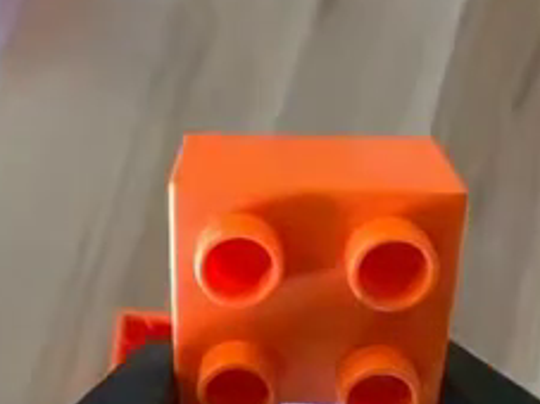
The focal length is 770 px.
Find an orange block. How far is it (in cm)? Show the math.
Position in the image: (312, 219)
Opposite edges: (176, 380), (438, 384)
Apparent size = sqrt((438 - 176)**2 + (384 - 380)**2) = 262 px
True size ~ 3.0 cm
Depth = focal length * true size / apparent size = 770 * 3.0 / 262 = 8.8 cm
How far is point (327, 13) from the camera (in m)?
0.239
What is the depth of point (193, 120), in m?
0.231
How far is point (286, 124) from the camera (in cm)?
23.0
